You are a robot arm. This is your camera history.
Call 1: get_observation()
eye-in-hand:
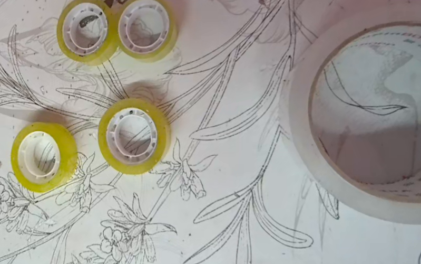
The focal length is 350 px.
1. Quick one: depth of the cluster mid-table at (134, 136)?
approx. 25.5 centimeters
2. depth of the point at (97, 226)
approx. 25.7 centimeters
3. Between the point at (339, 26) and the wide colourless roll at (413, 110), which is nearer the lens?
the point at (339, 26)
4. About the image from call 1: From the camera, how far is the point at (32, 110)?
approx. 25.9 centimeters
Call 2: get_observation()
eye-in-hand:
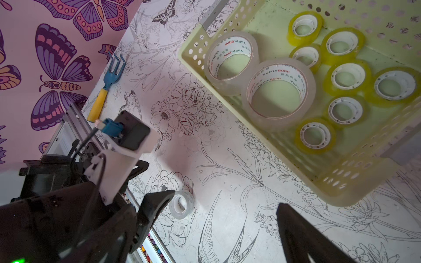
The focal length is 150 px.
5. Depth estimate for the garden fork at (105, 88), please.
approx. 45.8 centimeters
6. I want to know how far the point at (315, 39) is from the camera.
approx. 24.7 centimeters
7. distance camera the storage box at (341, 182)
approx. 15.6 centimeters
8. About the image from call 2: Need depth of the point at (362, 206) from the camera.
approx. 19.1 centimeters
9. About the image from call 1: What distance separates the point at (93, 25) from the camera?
approx. 25.5 centimeters
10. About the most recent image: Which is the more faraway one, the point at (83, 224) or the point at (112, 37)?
the point at (112, 37)
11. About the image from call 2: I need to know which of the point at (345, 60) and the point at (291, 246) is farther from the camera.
the point at (345, 60)
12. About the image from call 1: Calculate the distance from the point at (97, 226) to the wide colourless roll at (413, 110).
approx. 21.0 centimeters
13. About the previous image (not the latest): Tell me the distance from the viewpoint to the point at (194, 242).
approx. 25.4 centimeters
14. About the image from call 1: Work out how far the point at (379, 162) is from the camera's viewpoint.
approx. 24.8 centimeters
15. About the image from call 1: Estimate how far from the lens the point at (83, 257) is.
approx. 25.8 centimeters
